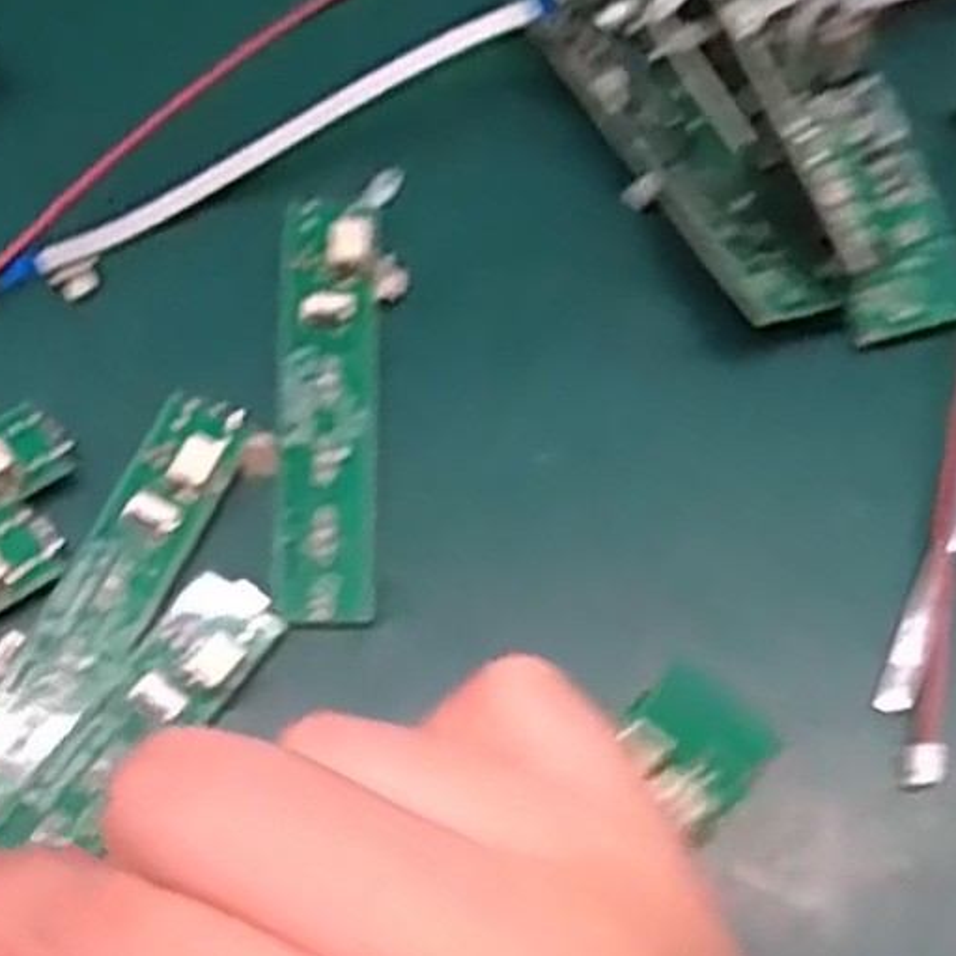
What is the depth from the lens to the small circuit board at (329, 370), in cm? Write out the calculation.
Edges: (378, 175), (364, 625)
Physical span parallel to the image plane ~ 8.2 cm
Span in pixels = sqrt((378 - 364)**2 + (625 - 175)**2) = 450 px
Focal length ~ 1480 px
Distance from the camera = focal length * physical span / span in pixels = 1480 * 8.2 / 450 = 27.0 cm
